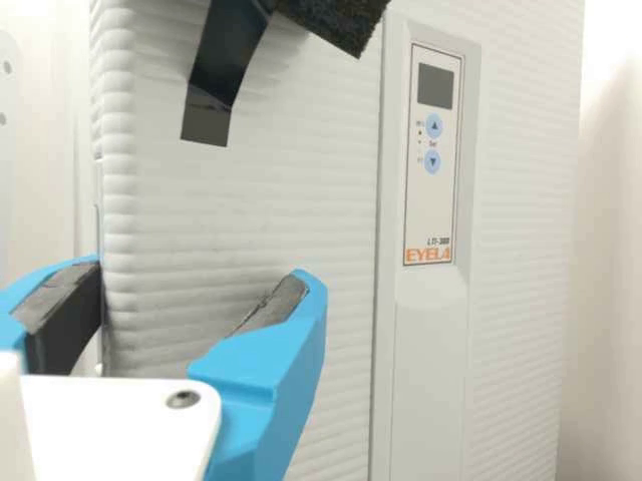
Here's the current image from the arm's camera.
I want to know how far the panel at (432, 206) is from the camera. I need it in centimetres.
21.6 cm
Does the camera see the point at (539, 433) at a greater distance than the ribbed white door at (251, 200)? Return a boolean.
true
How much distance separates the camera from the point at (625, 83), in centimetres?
30.6 cm
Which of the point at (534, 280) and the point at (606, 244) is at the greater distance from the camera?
the point at (606, 244)
